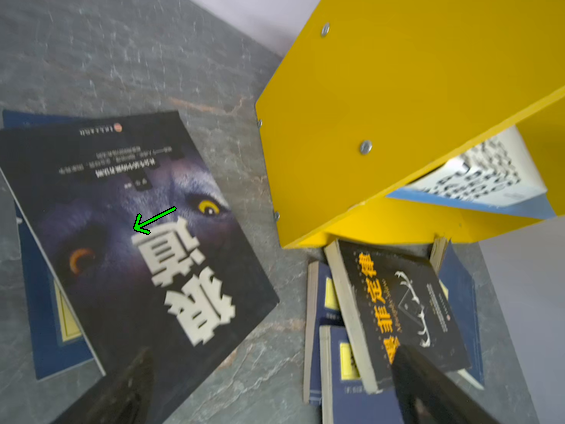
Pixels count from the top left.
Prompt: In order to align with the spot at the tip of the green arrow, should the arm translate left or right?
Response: left

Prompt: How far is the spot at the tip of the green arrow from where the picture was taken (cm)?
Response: 20.1 centimetres

